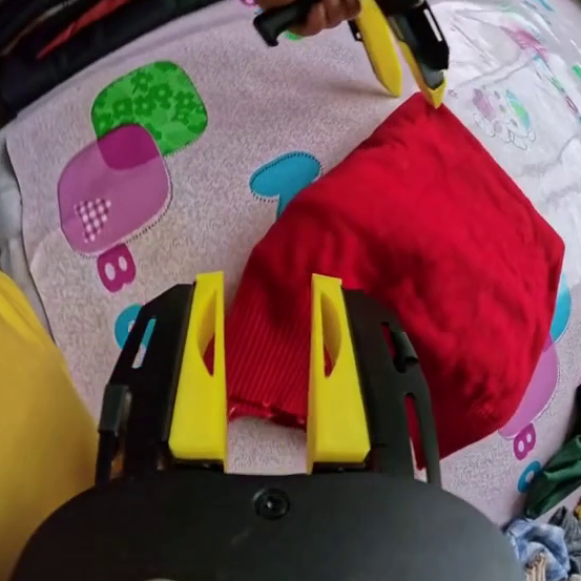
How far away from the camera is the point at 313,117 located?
0.306 metres

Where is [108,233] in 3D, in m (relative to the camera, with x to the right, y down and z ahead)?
(-0.190, -0.059, 0.268)

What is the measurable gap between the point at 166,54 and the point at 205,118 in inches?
5.01

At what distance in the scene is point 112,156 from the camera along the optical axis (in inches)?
10.94

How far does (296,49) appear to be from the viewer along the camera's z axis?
1.022ft

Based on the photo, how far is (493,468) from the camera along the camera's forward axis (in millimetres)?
285

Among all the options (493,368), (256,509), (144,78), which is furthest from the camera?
(144,78)

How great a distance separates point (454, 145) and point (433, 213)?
0.355 ft

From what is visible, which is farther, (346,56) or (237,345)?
(346,56)

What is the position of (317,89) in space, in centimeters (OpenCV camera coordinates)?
(3.8, -24.2, 31.0)

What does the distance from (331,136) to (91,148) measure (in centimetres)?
28.6

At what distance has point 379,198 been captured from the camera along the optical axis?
235mm

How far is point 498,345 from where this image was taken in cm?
21.9

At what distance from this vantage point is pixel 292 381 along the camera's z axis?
0.723 feet

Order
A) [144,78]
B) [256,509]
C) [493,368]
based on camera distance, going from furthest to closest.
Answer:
[144,78], [493,368], [256,509]

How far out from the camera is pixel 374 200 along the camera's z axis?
233 millimetres

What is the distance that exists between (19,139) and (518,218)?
63.1cm

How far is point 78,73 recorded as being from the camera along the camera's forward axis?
0.289 m

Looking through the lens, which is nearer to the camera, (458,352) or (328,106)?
(458,352)

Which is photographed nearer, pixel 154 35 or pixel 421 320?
pixel 421 320

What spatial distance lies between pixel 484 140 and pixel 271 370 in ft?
1.313

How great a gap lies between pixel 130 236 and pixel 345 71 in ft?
1.087

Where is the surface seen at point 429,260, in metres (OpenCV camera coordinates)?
(0.115, -0.024, 0.230)
